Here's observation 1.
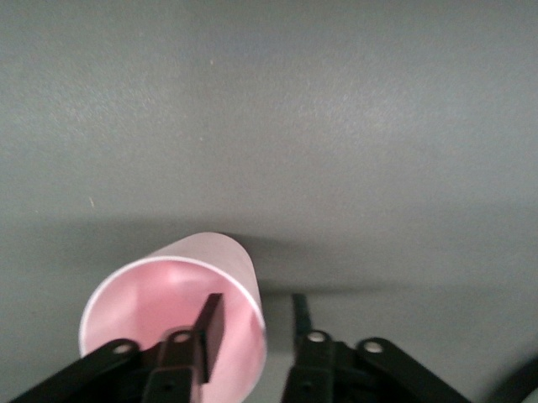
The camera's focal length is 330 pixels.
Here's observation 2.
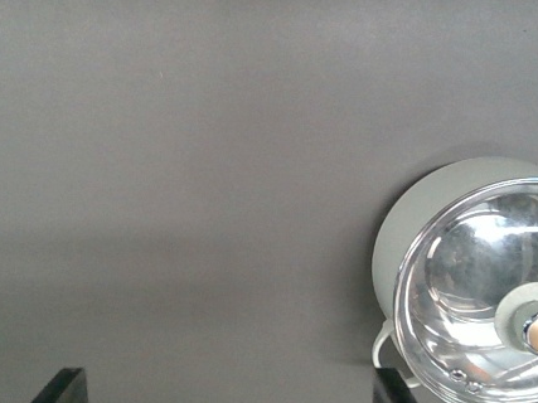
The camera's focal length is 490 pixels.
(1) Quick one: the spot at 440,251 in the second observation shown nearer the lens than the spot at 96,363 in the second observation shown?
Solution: Yes
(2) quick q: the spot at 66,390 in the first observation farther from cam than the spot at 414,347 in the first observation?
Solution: No
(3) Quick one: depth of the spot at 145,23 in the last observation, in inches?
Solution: Approx. 21.5in
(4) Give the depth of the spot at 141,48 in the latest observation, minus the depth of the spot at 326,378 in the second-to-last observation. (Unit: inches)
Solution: 18.2in
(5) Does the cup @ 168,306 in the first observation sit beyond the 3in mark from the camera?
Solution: Yes
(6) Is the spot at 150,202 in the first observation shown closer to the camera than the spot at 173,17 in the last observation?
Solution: Yes
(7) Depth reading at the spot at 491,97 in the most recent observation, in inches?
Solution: Approx. 21.8in
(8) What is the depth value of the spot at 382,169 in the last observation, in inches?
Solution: Approx. 22.6in
